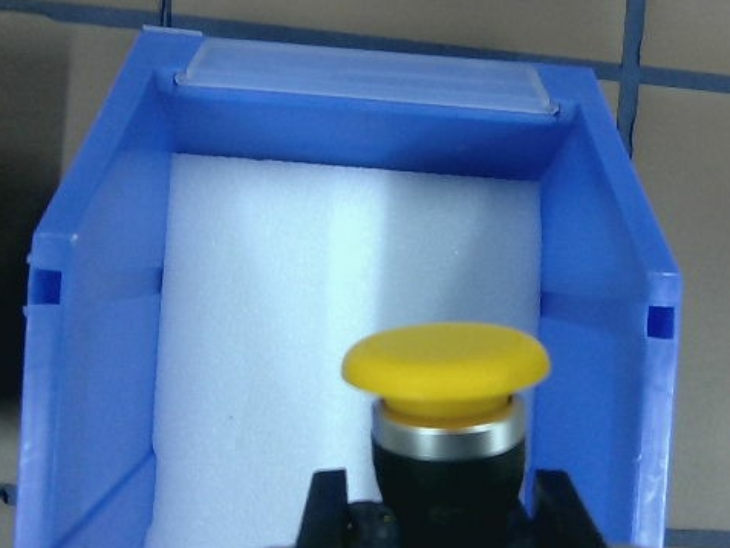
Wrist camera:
**Question:** Say the depth of point [439, 97]. (in metres)
**Answer:** 0.295m

**Question:** Need depth of point [55, 215] from the camera. (in metres)
**Answer:** 0.222m

**Question:** How much is the distance from the yellow button @ [446, 365] to point [55, 215]? (in metres)
**Answer:** 0.142m

**Question:** Point [514, 414] and point [104, 435]: which is further from the camera?
**Answer:** point [104, 435]

**Question:** Which one is less deep in the scene, point [680, 524] or the yellow button @ [446, 365]?
**Answer:** the yellow button @ [446, 365]

